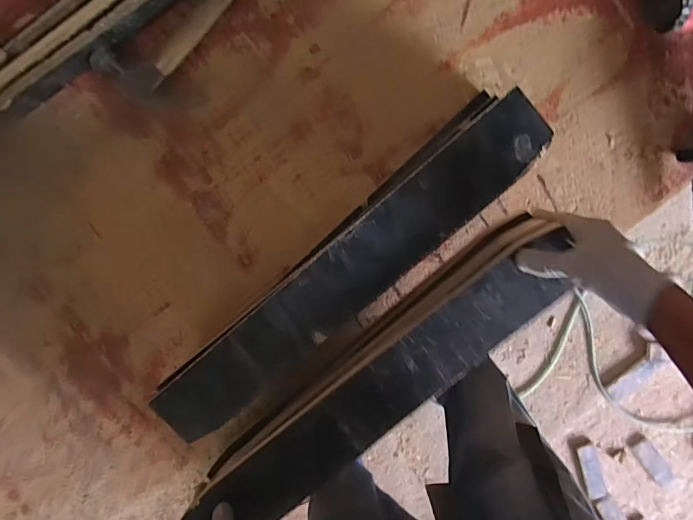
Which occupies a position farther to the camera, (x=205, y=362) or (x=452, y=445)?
(x=452, y=445)

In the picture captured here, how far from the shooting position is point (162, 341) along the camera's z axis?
62.1cm

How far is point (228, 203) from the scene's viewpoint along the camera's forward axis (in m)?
0.587

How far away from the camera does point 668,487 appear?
1401 millimetres

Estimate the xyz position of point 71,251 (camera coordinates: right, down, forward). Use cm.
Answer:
(-38.2, -1.2, 59.9)

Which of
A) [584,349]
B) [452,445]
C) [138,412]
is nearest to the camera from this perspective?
[138,412]

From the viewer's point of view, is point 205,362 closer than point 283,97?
Yes

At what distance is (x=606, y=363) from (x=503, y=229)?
1.046 m

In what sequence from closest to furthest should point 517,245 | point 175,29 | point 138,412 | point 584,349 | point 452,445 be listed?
1. point 517,245
2. point 175,29
3. point 138,412
4. point 452,445
5. point 584,349

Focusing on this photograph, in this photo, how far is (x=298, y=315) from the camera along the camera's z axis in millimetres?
509

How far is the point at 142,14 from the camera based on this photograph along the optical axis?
1.709 ft

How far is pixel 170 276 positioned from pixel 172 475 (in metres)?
0.313

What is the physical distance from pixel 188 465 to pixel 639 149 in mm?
803

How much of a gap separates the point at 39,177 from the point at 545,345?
4.337ft

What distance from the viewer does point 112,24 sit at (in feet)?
1.688

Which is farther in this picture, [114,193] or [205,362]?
[114,193]

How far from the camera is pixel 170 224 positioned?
591 millimetres

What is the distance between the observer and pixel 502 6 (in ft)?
1.795

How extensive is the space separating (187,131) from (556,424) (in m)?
1.369

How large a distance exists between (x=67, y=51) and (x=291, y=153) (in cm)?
28.7

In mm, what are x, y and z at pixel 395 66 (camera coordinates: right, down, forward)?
(65, -253, 553)

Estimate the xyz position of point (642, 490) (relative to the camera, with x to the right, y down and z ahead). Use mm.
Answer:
(1001, 779, 1403)

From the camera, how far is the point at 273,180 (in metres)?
0.582
